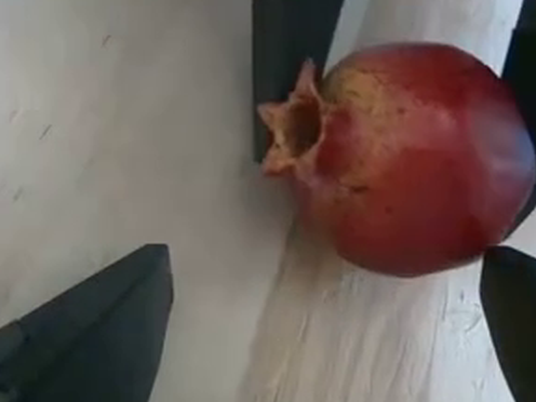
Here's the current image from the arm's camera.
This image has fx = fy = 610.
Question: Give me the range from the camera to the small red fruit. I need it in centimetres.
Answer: Around 10.6 centimeters

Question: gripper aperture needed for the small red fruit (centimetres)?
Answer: Around 4.5 centimeters

